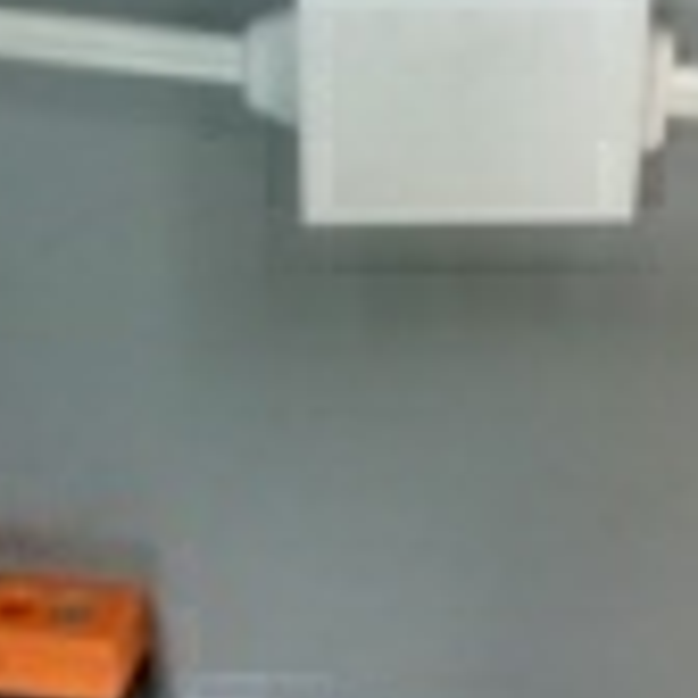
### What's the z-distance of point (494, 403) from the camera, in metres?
It's 0.20 metres away.

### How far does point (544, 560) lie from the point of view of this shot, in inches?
It's 8 inches away.

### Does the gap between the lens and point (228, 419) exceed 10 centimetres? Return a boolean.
True

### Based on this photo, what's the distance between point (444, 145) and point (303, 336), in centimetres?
Just about 5 centimetres.

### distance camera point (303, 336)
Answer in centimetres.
Roughly 21 centimetres from the viewpoint.

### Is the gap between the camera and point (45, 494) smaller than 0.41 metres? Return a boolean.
True

